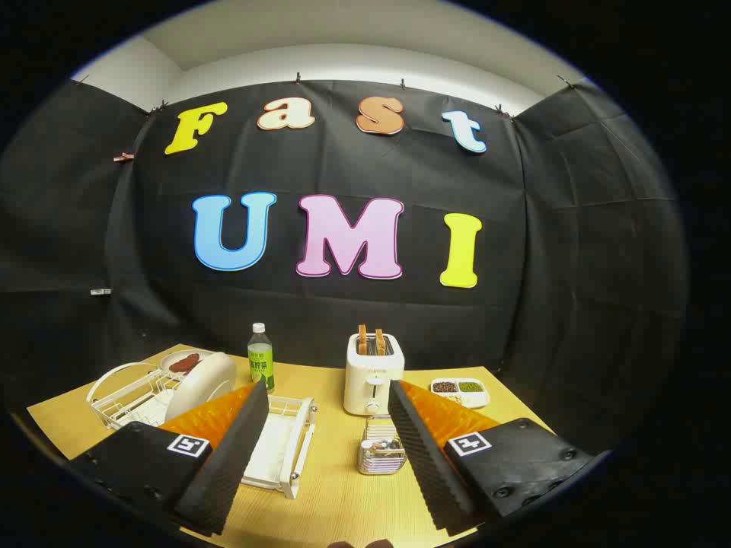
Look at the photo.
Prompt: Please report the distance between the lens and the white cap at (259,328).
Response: Approximately 0.532m.

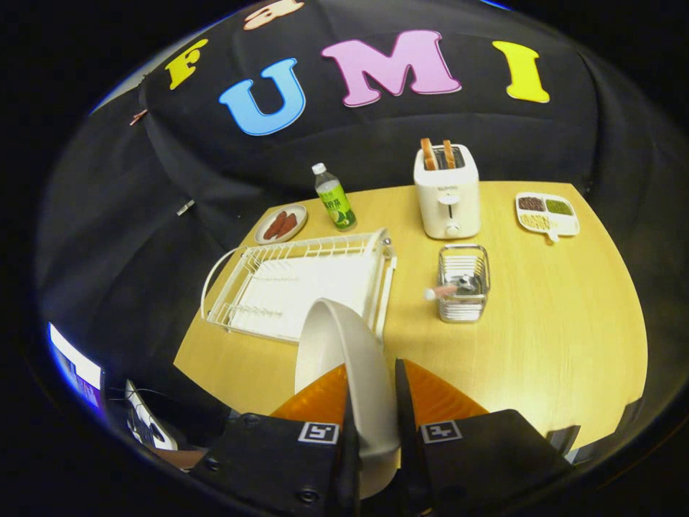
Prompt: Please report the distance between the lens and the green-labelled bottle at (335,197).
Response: Approximately 0.554m.

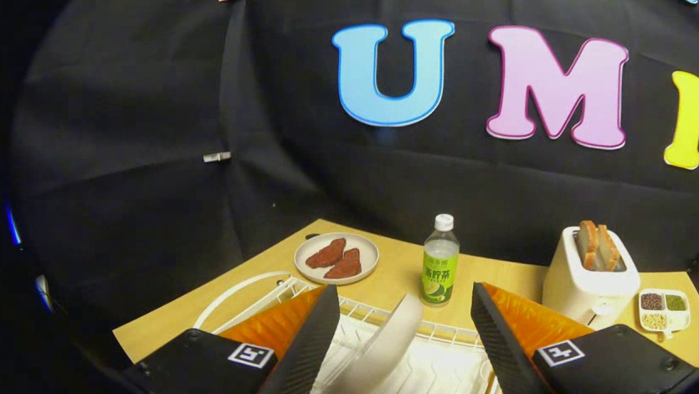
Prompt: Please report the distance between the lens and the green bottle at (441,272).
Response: Approximately 0.427m.

